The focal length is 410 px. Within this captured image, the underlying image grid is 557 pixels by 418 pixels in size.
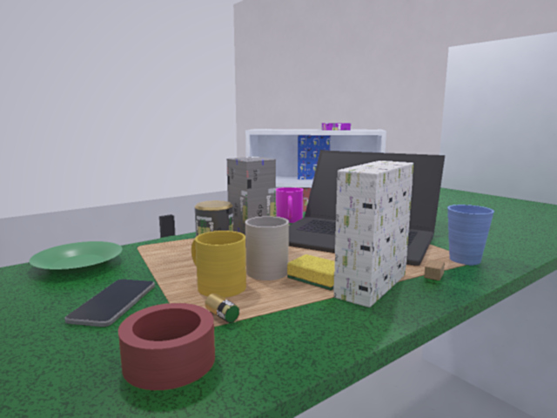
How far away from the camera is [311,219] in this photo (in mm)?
1080

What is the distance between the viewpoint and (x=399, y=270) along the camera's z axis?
2.304ft

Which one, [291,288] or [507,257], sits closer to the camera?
[291,288]

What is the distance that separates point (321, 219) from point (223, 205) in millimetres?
360

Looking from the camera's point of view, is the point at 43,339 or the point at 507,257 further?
the point at 507,257

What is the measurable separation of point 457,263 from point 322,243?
0.27 metres

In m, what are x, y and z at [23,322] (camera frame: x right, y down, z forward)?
(-0.353, 0.157, 0.565)

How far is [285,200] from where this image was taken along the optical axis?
3.543 feet

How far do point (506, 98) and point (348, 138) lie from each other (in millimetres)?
770

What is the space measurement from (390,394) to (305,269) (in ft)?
3.78

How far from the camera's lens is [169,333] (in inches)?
20.06

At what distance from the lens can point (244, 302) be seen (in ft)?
2.05

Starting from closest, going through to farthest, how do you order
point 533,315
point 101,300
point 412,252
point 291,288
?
point 101,300
point 291,288
point 412,252
point 533,315

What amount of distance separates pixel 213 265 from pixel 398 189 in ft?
1.02

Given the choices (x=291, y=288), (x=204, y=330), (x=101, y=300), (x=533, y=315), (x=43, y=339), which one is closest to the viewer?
(x=204, y=330)

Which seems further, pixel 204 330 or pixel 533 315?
pixel 533 315

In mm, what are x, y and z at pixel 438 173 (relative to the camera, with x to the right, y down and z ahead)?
(393, -87, 1004)

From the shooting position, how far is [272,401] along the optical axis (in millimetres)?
410

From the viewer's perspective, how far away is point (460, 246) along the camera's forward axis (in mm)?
777

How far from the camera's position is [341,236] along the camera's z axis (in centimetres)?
61.2

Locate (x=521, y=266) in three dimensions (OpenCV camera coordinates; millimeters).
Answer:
(464, 109, 778)

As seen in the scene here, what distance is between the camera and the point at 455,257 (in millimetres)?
791

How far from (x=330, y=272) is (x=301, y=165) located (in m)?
1.37
